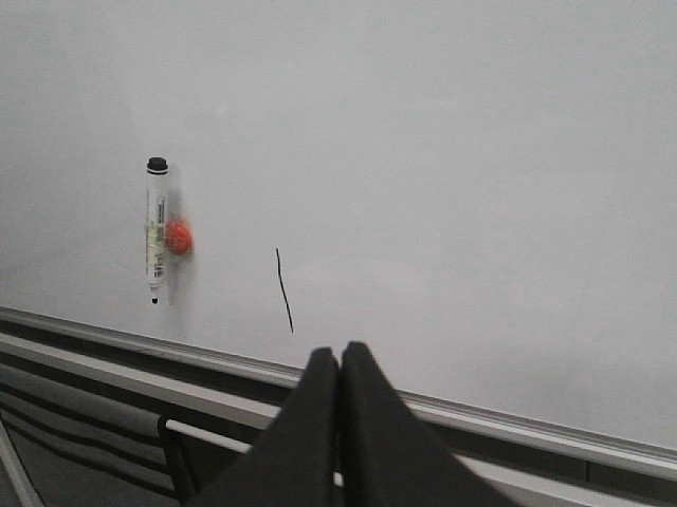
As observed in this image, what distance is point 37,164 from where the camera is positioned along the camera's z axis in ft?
1.655

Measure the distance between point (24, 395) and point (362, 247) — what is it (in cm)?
62.6

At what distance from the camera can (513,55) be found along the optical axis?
26.4 centimetres

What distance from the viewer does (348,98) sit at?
31.6 cm

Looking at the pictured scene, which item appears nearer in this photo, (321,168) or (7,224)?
(321,168)

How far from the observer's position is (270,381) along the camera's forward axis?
1.448ft

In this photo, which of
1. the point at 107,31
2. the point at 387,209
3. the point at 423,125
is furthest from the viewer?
the point at 107,31

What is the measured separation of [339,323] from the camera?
386 mm

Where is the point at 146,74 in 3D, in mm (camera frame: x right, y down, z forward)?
(-147, -126, 390)

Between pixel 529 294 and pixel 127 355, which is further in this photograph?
pixel 127 355

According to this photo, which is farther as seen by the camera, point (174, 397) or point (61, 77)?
point (174, 397)

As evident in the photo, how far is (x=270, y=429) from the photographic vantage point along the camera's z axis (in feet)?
0.259

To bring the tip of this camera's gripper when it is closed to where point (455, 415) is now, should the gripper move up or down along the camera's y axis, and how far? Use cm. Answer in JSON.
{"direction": "down", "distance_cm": 8.9}

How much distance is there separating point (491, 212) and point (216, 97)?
0.674ft

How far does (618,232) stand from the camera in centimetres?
27.1

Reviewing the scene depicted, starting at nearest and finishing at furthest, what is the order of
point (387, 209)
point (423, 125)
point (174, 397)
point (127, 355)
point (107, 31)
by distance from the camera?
1. point (423, 125)
2. point (387, 209)
3. point (107, 31)
4. point (174, 397)
5. point (127, 355)

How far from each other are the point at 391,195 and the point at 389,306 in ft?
0.264

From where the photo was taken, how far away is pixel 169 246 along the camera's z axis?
1.420ft

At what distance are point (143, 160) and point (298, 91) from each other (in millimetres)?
168

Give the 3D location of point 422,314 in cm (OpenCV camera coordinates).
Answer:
(5.3, 4.8, 34.6)

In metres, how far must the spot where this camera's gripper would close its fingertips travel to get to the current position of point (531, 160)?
0.204

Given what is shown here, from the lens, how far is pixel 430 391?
36.8 centimetres

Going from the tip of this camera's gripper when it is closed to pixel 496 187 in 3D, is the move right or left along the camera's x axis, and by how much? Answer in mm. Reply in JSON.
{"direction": "right", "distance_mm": 86}

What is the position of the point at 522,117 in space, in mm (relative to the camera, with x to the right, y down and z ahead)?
(94, -65, 272)

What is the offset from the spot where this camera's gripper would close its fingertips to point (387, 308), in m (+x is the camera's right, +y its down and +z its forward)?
(0.030, 0.014, 0.242)

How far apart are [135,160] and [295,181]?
15.9 centimetres

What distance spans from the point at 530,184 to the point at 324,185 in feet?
0.432
